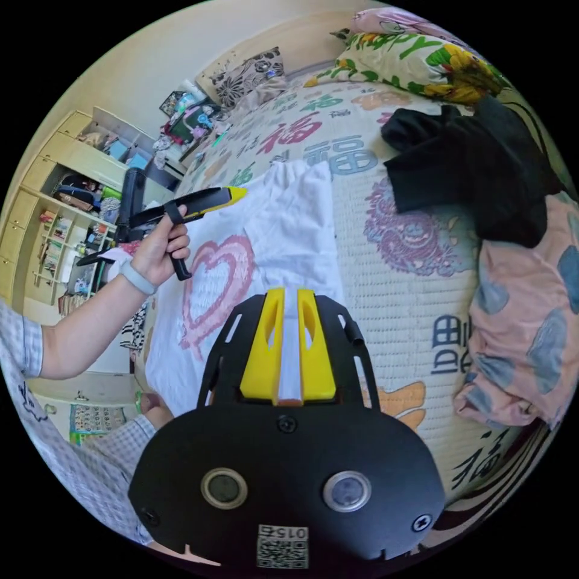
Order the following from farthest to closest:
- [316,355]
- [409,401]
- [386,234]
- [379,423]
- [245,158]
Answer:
[245,158] > [386,234] > [409,401] > [316,355] > [379,423]

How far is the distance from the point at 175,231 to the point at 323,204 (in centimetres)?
24.8

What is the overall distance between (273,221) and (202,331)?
10.84 inches

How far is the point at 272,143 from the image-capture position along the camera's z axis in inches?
16.07

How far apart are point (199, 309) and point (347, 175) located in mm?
412

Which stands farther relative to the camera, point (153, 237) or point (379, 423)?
point (153, 237)

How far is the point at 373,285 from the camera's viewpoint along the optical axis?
202 millimetres

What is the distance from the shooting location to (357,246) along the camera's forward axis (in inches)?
8.77

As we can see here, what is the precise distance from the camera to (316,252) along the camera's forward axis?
0.823 ft

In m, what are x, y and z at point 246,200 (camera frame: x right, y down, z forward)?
(-0.102, -0.234, 0.379)

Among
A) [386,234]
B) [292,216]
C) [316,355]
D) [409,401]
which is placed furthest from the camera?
[292,216]

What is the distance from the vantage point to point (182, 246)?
0.249 m

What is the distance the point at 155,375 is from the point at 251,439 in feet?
2.158

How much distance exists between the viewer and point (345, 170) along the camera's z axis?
0.255 m

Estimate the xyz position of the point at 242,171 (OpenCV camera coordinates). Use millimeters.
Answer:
(-143, -390, 446)

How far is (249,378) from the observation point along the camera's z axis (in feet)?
0.210

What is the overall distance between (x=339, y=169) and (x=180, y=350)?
546 mm

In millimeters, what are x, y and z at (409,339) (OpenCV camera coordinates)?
(144, 52, 167)

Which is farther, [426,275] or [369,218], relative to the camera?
[369,218]

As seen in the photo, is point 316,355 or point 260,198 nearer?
point 316,355

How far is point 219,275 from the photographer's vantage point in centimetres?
35.3

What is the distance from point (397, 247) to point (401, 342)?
0.398 feet

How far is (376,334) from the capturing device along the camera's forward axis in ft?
0.616
